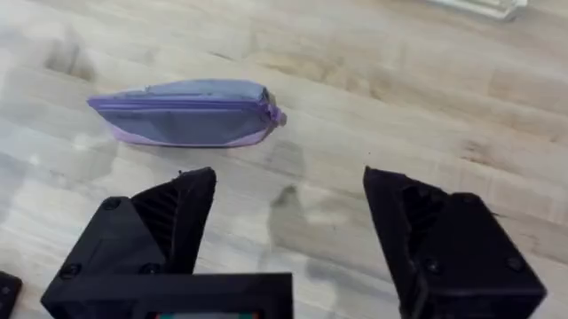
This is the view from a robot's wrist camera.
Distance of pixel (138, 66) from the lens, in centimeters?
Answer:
47.5 centimeters
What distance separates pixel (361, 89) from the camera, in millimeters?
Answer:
446 millimeters
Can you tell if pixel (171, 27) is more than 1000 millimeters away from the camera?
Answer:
Nope
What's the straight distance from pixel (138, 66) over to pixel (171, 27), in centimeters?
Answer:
7.4 centimeters
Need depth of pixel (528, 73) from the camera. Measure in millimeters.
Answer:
433 millimeters
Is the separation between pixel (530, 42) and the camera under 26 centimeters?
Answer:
Nope
